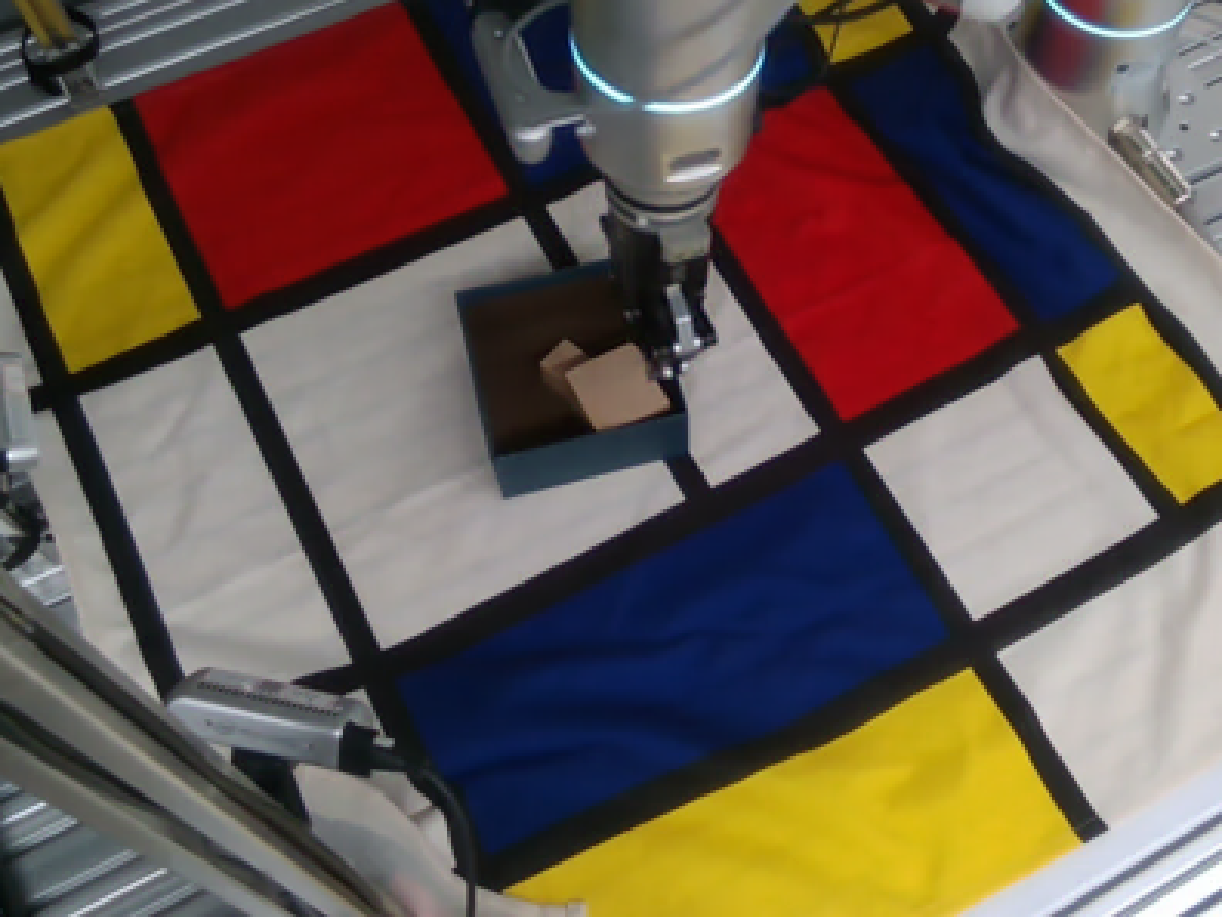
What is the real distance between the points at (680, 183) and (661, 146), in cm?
3.3
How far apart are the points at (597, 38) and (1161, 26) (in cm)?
56.6
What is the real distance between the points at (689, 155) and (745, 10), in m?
0.098
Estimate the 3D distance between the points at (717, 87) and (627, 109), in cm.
5.2
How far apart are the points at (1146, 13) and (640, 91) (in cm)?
52.1
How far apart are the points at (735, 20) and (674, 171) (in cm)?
10.8
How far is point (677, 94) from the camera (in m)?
0.694
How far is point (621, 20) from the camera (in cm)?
65.8
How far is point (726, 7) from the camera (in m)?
0.653
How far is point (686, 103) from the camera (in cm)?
70.1
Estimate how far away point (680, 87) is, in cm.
69.1
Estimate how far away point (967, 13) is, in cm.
71.2
